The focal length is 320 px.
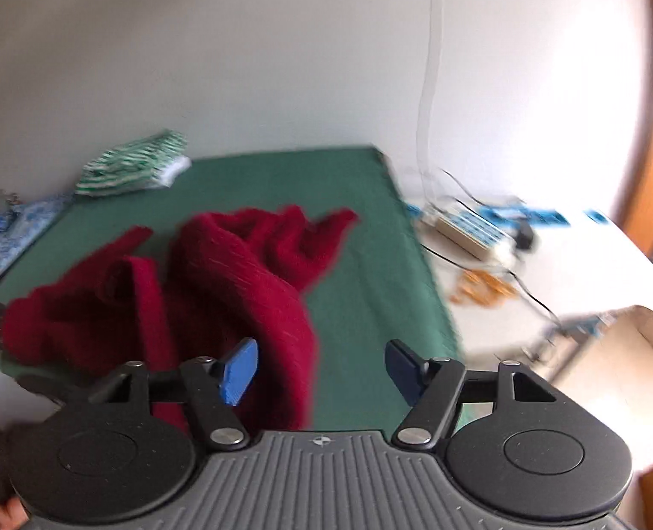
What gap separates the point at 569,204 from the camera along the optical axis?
2.321 feet

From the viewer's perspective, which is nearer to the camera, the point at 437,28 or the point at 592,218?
the point at 437,28

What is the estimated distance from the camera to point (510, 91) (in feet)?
1.92

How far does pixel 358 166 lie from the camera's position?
58.1 centimetres

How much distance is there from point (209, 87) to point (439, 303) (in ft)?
2.23

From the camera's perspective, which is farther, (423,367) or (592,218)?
(592,218)

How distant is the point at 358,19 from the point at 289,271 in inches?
22.29

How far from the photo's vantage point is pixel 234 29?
546 millimetres

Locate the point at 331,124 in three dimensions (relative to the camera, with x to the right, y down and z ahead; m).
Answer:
(0.011, -0.322, 0.686)

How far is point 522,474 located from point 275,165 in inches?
24.95

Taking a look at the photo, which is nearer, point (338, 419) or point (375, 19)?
point (338, 419)

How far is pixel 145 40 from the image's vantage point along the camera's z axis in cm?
54.1

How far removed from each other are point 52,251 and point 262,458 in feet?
2.09

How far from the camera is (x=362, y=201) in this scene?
47.6 centimetres

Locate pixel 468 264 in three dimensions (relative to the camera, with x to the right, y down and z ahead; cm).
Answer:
(25.2, -0.2, 53.3)

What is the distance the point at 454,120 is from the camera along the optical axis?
65.3cm

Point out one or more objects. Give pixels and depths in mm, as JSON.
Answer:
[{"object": "counter", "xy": [364, 244], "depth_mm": 390}, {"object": "plain pale wall", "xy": [278, 73], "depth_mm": 614}, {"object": "white table", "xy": [578, 265], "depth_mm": 513}]

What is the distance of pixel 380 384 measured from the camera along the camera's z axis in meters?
0.25
